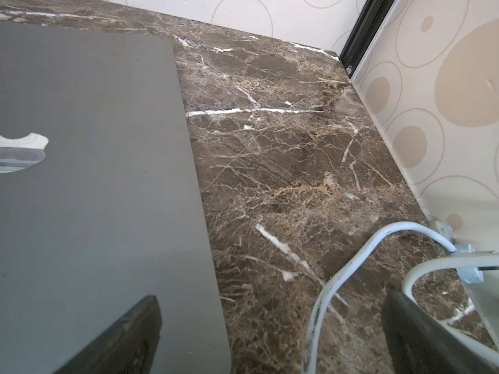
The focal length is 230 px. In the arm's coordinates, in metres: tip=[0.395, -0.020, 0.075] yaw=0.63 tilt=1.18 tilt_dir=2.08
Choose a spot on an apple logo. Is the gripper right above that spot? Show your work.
Apple logo: pixel (10, 153)
Where the gripper would land: (246, 329)
Error right in the picture ~ -0.163 m
Error up in the picture ~ 0.080 m
Picture right, in the arm's axes = (cos(yaw), sin(yaw)) = (cos(0.63), sin(0.63)) = (0.808, 0.589)
Picture up, in the arm's axes = (-sin(yaw), cos(yaw)) = (-0.589, 0.808)
Move = error right * picture right + error up * picture up = -0.163 * (0.808, 0.589) + 0.080 * (-0.589, 0.808) = (-0.179, -0.031) m
Target = tip + move = (0.395, -0.020) + (-0.179, -0.031) = (0.216, -0.051) m
Distance to move = sqrt((-0.179)**2 + (-0.031)**2) = 0.182 m
Lined up (within 0.02 m)? 0.182 >= 0.02, so no
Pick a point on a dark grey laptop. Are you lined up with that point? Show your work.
Dark grey laptop: pixel (62, 182)
Where the gripper would land: (246, 329)
Error right in the picture ~ -0.127 m
Error up in the picture ~ 0.067 m
Picture right, in the arm's axes = (cos(yaw), sin(yaw)) = (cos(0.63), sin(0.63)) = (0.808, 0.589)
Picture up, in the arm's axes = (-sin(yaw), cos(yaw)) = (-0.589, 0.808)
Move = error right * picture right + error up * picture up = -0.127 * (0.808, 0.589) + 0.067 * (-0.589, 0.808) = (-0.142, -0.021) m
Target = tip + move = (0.395, -0.020) + (-0.142, -0.021) = (0.253, -0.041) m
Distance to move = sqrt((-0.142)**2 + (-0.021)**2) = 0.144 m
Lined up (within 0.02 m)? 0.144 >= 0.02, so no
